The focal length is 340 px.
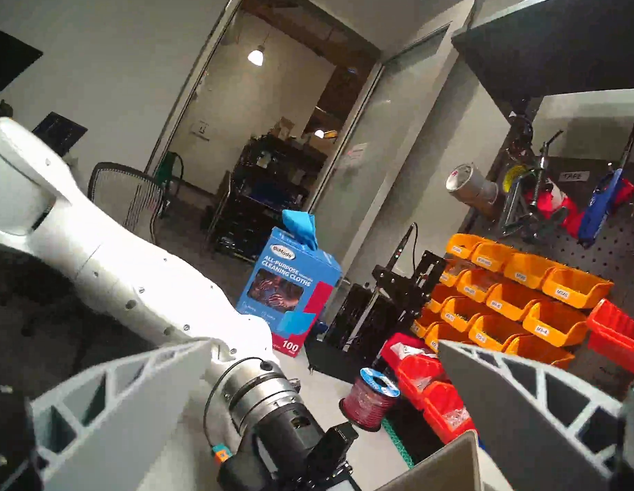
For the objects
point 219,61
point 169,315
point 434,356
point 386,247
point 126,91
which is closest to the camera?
point 169,315

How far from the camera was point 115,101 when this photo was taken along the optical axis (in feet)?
6.717

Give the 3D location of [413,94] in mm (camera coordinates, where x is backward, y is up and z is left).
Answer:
(-1563, 728, -461)

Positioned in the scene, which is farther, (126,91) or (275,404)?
(126,91)

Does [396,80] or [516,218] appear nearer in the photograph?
[516,218]

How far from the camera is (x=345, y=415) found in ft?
2.087

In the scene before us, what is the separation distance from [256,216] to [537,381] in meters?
4.156

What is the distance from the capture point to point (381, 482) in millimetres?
487

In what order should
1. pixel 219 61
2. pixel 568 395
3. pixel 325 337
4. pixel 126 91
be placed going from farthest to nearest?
pixel 219 61
pixel 126 91
pixel 325 337
pixel 568 395

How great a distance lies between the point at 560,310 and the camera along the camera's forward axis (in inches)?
21.89

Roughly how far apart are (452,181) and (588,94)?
1.673 feet

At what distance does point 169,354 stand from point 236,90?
16.355ft

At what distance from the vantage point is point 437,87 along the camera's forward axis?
4.515 feet

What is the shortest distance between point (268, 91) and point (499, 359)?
5007mm

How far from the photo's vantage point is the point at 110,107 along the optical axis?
6.721 feet

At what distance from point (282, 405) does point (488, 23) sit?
0.870 m

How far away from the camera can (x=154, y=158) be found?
7.068 feet

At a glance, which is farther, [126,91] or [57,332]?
[126,91]

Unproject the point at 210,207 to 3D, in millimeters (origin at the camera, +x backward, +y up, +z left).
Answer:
(-4688, 535, 1508)

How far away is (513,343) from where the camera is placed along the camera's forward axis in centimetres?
59.1

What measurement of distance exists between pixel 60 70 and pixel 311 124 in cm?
321.9

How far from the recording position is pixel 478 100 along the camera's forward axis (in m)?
1.312

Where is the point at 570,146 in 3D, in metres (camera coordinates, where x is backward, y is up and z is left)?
(-0.837, 0.279, -0.703)
